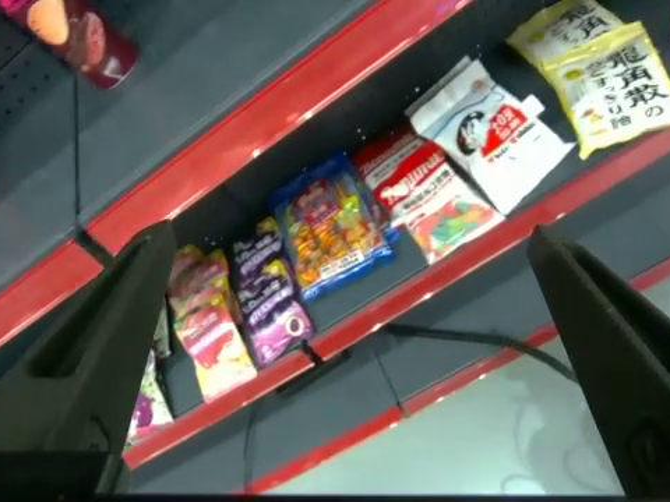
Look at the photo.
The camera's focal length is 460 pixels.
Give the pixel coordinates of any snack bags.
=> column 327, row 237
